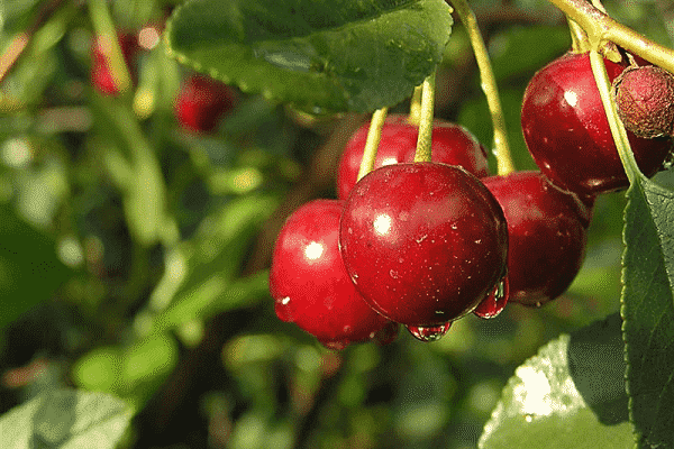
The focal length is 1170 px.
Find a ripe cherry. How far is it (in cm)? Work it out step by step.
Location: (422, 244)
Edge pixels: (364, 176), (479, 302)
Apparent span = sqrt((479 - 364)**2 + (302 - 176)**2) = 171 px
True span ~ 1.9 cm
Depth = focal length * true span / apparent span = 1170 * 1.9 / 171 = 13.0 cm
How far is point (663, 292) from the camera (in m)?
0.129
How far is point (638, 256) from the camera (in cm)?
12.9
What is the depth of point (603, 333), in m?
0.156
